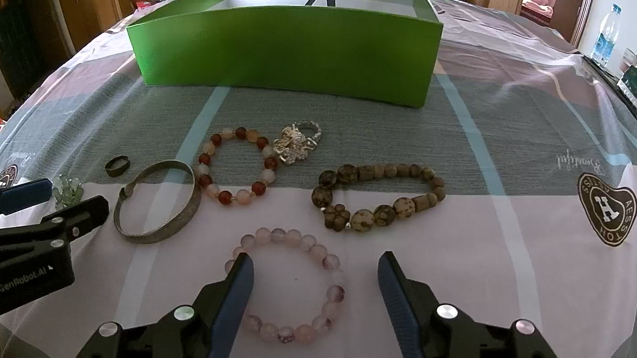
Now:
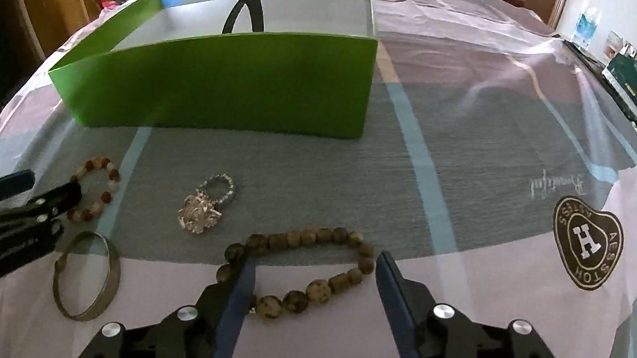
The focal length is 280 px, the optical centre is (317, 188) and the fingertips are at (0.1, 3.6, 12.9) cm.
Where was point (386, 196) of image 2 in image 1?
[447, 150]
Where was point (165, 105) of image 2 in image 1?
[243, 68]
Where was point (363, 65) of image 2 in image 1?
[430, 44]
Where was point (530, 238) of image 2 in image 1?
[561, 196]
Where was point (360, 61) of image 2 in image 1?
[428, 41]
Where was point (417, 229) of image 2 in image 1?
[474, 176]
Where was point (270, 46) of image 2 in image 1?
[350, 21]
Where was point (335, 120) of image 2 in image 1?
[402, 90]
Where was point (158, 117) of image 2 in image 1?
[236, 79]
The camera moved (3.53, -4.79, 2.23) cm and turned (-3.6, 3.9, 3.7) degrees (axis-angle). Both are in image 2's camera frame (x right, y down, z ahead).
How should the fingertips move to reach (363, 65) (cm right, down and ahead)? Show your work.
Same point in image 1: (430, 44)
Lens distortion: too large to triangulate
Depth by eye ~ 13.6 cm
Right of the camera ~ 2.4 cm
Down from the camera ~ -6.5 cm
From the fingertips = (right, down, depth) - fingertips = (2.4, -6.5, 13.6) - (0.1, 3.6, 12.9) = (2.3, -10.1, 0.7) cm
If I closed now, would that point be between the fingertips? no
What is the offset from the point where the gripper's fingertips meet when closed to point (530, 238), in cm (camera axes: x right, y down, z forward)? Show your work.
Same point in image 1: (561, 196)
Lens distortion: too large to triangulate
Depth by eye ~ 14.1 cm
Right of the camera ~ 13.9 cm
Down from the camera ~ 3.3 cm
From the fingertips = (right, down, depth) - fingertips = (13.9, 3.3, 14.1) - (0.1, 3.6, 12.9) = (13.8, -0.3, 1.2) cm
If I closed now, would that point be between the fingertips? no
